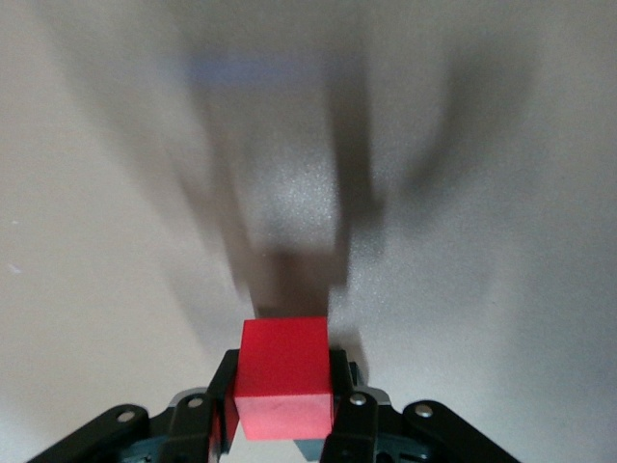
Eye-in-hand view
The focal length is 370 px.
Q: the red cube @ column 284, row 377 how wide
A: approx. 3.4 centimetres
